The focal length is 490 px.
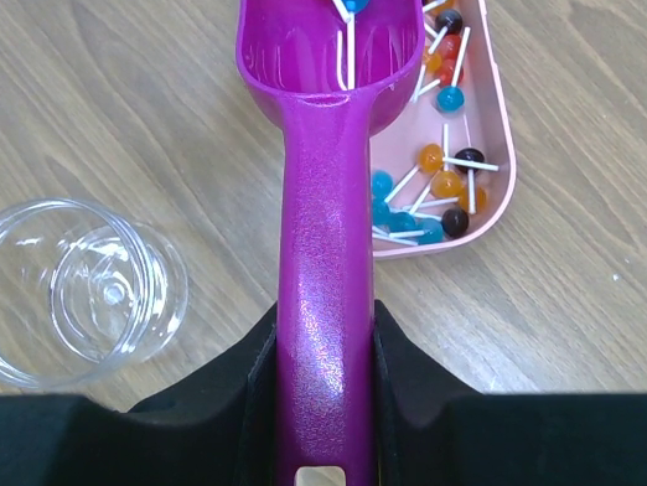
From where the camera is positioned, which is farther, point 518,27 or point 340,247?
point 518,27

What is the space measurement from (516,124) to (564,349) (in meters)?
0.12

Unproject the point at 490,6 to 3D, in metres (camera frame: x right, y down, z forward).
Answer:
(0.095, -0.135, 0.272)

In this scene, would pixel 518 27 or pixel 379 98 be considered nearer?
pixel 379 98

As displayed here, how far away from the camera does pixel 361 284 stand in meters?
0.11

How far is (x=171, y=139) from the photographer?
0.919ft

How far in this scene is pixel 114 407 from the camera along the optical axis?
0.865ft

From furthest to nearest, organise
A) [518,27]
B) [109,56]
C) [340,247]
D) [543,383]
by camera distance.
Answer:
1. [109,56]
2. [518,27]
3. [543,383]
4. [340,247]

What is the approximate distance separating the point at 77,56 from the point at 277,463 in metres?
0.28

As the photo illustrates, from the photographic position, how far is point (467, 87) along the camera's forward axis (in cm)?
25.7

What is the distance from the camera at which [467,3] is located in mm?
246

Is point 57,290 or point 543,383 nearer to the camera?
point 543,383

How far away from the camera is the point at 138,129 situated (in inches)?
11.13

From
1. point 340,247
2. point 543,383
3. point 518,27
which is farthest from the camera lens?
point 518,27

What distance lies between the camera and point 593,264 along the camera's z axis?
0.25 m

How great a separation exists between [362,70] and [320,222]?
0.282ft

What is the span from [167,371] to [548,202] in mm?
223

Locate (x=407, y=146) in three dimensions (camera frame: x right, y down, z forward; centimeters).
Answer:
(4.5, -5.2, 26.2)

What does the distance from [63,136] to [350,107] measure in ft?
0.73

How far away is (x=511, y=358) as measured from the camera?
247mm

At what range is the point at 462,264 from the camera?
25.5 cm

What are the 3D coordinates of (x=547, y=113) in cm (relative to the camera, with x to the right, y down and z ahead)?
(12.3, -7.1, 26.1)

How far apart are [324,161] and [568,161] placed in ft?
0.62
